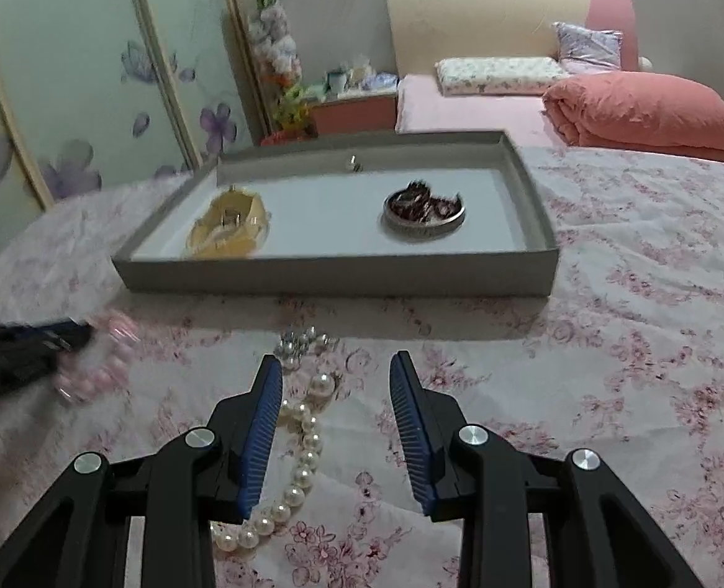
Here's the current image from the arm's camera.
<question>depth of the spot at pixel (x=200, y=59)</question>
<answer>Approximately 147.8 centimeters.</answer>
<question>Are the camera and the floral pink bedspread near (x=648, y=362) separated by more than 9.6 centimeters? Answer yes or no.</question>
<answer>Yes.</answer>
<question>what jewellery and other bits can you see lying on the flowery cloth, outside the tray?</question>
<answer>a pearl strand and a pink beaded loop</answer>
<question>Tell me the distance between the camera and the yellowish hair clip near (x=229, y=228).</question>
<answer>Approximately 28.8 centimeters.</answer>
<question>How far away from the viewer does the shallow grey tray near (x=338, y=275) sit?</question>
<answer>Approximately 22.8 centimeters.</answer>
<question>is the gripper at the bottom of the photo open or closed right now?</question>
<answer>it's open</answer>
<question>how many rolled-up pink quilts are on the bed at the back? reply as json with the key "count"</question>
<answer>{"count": 1}</answer>
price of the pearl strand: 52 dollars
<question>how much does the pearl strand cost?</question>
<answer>the pearl strand costs 52 dollars.</answer>
